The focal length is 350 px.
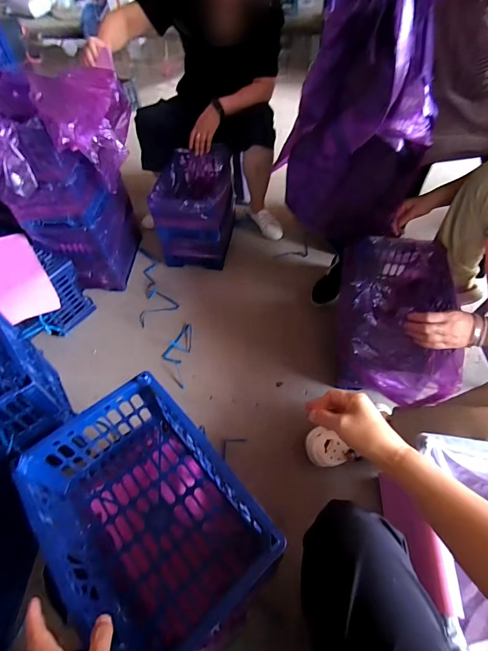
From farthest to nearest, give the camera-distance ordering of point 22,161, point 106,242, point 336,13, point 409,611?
point 106,242
point 22,161
point 336,13
point 409,611

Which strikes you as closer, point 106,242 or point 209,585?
point 209,585

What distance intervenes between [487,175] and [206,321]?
34.70 inches

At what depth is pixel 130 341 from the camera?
120.3 centimetres

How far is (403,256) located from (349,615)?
89.7 centimetres

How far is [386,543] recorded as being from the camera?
0.456 meters

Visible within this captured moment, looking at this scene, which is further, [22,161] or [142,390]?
[22,161]

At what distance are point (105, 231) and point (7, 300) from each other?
0.365 meters

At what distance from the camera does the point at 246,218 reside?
5.188 ft

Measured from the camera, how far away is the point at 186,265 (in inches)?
53.74

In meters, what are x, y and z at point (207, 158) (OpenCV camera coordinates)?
(-0.136, -0.633, 1.321)

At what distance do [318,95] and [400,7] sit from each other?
0.778ft

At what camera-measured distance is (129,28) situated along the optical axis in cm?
108.6

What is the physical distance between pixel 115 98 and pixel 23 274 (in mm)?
558

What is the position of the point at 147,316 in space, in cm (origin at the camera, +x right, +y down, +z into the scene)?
(-34.5, -3.4, 125.4)

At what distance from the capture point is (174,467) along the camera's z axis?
615 millimetres

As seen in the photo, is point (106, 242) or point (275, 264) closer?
point (106, 242)

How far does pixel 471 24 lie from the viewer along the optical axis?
66.9 cm

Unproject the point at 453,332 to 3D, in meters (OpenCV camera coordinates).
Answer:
(0.420, 0.014, 0.694)

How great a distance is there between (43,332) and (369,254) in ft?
3.483

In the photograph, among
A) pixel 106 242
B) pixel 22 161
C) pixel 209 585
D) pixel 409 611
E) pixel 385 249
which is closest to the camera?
pixel 409 611

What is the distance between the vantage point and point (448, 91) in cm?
78.2

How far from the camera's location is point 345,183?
2.982 feet
